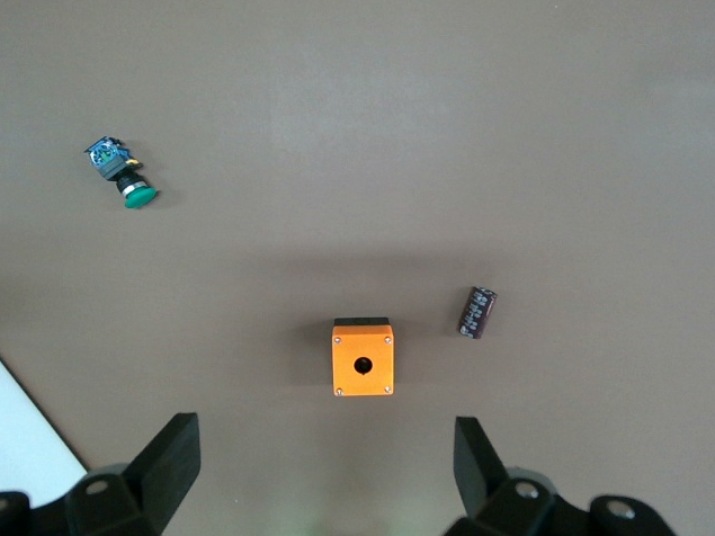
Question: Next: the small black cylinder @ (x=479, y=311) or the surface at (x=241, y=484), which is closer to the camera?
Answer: The small black cylinder @ (x=479, y=311).

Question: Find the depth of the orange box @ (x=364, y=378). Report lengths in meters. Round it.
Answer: 0.52 meters.

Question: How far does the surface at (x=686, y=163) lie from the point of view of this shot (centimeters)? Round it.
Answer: 53 centimeters.

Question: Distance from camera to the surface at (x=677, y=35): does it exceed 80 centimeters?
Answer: No.

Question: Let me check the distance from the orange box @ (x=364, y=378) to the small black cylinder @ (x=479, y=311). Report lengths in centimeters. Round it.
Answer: 16 centimeters.

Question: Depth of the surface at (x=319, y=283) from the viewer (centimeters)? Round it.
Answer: 56 centimeters.

